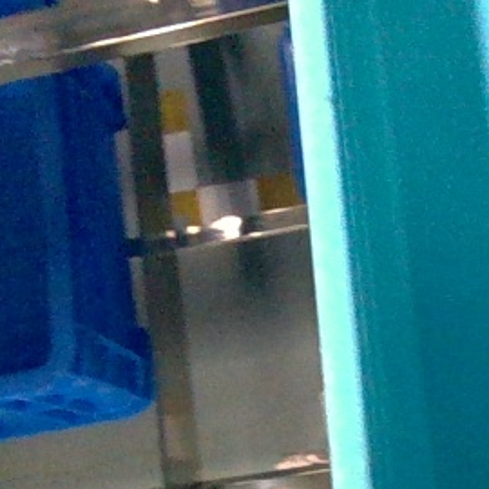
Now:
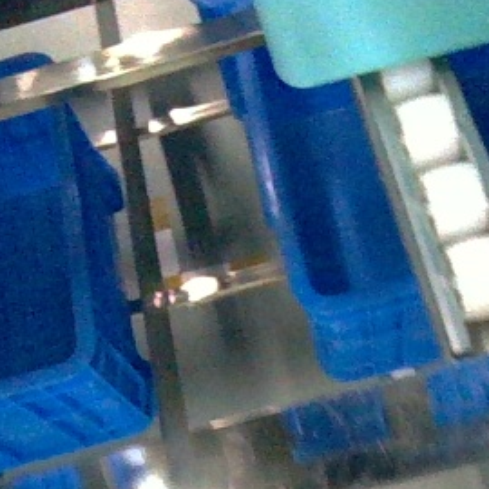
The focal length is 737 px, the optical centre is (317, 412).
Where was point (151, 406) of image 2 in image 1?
[150, 387]
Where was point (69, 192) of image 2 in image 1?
[49, 124]
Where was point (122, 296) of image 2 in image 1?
[119, 248]
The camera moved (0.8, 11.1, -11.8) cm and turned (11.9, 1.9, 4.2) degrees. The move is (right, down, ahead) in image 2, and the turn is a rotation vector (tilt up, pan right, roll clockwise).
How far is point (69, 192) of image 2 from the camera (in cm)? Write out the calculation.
Match in image 1: (49, 124)
Lens distortion: small
Without the rotation = (49, 124) rotated by (-11.9, -1.9, -4.2) degrees = (22, 307)
Parallax in y = 307 - 192 = 115 px
Pixels from centre = 307 - 412 = -105 px
Depth = (focal length * move down - pixels from centre * move ahead) / parallax = (737 * 11.1 - (-105) * (-11.8)) / 115 = (8180.7 - 1239) / 115 = 6941.7 / 115 = 60.4 cm
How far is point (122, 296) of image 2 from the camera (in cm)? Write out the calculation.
Match in image 1: (119, 248)
Lens distortion: small
Without the rotation = (119, 248) rotated by (-11.9, -1.9, -4.2) degrees = (91, 418)
Parallax in y = 418 - 296 = 122 px
Pixels from centre = 418 - 412 = 6 px
Depth = (focal length * move down - pixels from centre * move ahead) / parallax = (737 * 11.1 - 6 * (-11.8)) / 122 = (8180.7 - (-70.8)) / 122 = 8251.5 / 122 = 67.6 cm
